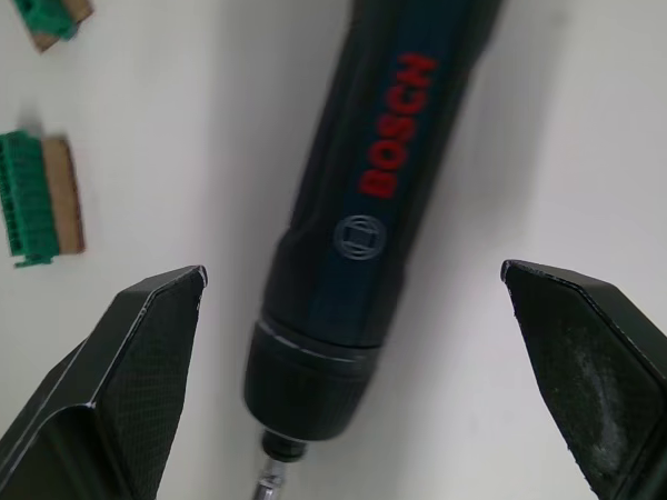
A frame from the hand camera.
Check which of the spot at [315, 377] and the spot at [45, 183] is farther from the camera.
The spot at [45, 183]
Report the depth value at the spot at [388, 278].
12.0 cm
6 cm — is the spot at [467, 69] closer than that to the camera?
Nope
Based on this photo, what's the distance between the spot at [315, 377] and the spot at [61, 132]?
14.8 cm
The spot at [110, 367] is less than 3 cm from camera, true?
Nope
